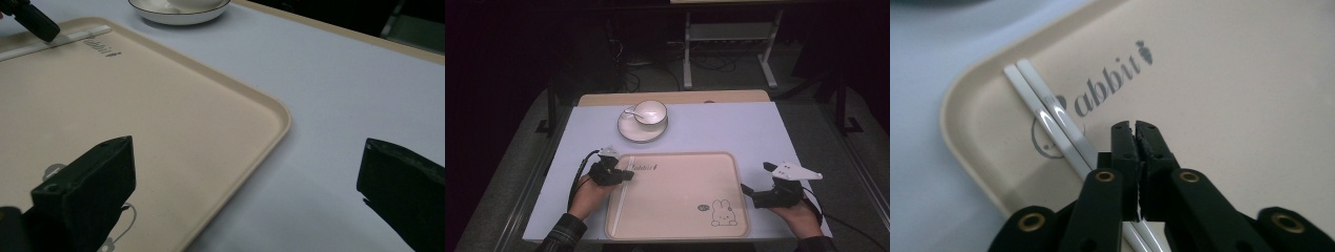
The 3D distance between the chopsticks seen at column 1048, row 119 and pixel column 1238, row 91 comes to 0.136 m.
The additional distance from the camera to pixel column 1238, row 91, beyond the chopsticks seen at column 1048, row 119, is 0.035 m.
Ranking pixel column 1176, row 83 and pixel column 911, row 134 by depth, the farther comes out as pixel column 1176, row 83.
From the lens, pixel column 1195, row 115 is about 0.151 m away.
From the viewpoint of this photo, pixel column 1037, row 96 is 0.134 m away.
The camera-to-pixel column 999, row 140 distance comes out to 0.122 m.
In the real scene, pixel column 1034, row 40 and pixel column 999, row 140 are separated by 0.065 m, point to point.
